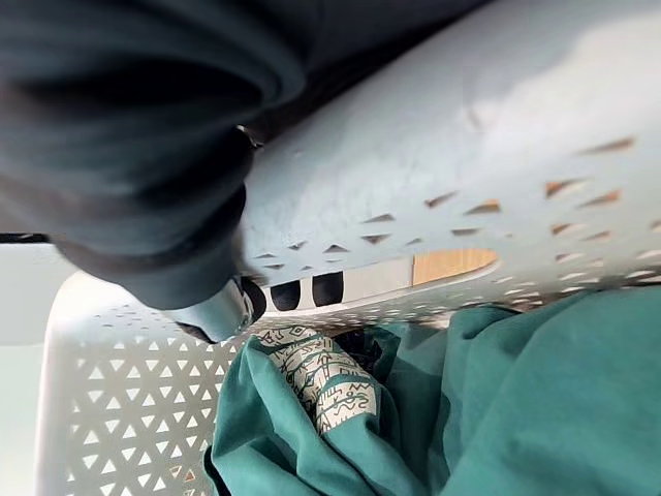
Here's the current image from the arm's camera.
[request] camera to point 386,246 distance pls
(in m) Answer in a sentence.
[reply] Point 386,246 appears at a camera distance of 0.076 m.
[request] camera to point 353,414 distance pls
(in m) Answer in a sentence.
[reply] Point 353,414 appears at a camera distance of 0.144 m.
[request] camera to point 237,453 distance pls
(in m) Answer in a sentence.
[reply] Point 237,453 appears at a camera distance of 0.150 m.
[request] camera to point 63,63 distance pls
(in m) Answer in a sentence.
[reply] Point 63,63 appears at a camera distance of 0.032 m.
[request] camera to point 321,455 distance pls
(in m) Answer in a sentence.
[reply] Point 321,455 appears at a camera distance of 0.138 m.
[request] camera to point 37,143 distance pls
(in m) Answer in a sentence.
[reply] Point 37,143 appears at a camera distance of 0.037 m.
